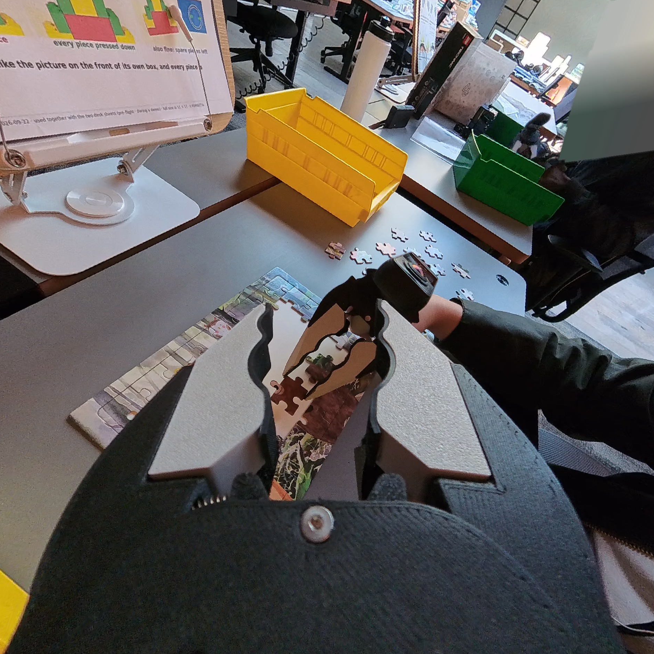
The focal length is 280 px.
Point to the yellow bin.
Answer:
(324, 154)

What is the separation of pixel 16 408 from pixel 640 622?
2.010 ft

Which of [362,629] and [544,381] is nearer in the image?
[362,629]

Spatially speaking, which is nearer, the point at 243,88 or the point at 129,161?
the point at 129,161

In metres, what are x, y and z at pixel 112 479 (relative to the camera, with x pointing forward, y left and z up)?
(0.061, 0.047, -0.033)

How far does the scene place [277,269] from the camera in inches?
17.08

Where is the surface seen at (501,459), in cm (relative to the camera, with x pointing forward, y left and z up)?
(6.4, -4.0, -3.0)

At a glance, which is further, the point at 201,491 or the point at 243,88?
the point at 243,88

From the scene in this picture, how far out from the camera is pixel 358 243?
547 millimetres

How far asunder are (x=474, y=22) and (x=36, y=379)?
7311 mm

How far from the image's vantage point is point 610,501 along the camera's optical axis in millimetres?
338

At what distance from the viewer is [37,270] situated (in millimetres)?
309

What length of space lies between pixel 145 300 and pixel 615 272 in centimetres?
160.8

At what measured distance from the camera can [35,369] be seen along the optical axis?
0.846 feet

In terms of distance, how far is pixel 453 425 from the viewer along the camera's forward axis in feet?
0.237

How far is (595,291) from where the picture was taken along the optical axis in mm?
1177

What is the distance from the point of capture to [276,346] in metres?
0.358
